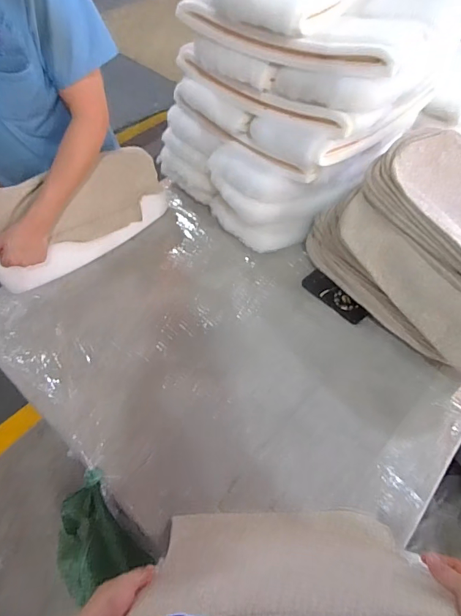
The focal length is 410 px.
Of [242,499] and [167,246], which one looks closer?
[242,499]

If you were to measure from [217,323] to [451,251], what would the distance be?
48.4 cm

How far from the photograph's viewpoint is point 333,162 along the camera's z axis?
2.722 feet

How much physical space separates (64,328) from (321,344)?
57.4 cm

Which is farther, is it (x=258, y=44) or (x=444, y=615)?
(x=258, y=44)

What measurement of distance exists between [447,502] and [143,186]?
1348 mm

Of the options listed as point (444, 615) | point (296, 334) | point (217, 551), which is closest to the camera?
point (444, 615)

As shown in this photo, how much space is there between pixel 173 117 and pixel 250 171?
0.293 m

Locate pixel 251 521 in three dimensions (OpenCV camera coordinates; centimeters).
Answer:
(3.5, 35.8, 68.9)

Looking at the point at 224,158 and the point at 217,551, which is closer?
the point at 217,551

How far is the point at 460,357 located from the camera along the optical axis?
2.465 feet

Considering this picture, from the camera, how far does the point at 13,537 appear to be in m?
1.331

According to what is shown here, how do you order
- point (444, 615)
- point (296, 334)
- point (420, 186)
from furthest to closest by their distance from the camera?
point (296, 334), point (420, 186), point (444, 615)

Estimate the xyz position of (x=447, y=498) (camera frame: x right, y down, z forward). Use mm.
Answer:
(702, 615, 1337)

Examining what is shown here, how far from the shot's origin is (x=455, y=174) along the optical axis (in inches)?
32.59

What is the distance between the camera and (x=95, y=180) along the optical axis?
36.58 inches

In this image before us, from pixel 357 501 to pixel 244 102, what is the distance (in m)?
0.809

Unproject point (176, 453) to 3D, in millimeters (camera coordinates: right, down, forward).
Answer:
(-101, 269, 754)

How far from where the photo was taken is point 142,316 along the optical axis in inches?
36.97

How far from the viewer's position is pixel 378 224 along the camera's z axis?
0.799m

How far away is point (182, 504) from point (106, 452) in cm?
17.1

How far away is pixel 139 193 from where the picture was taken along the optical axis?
103.7 centimetres

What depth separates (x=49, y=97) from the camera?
0.816m
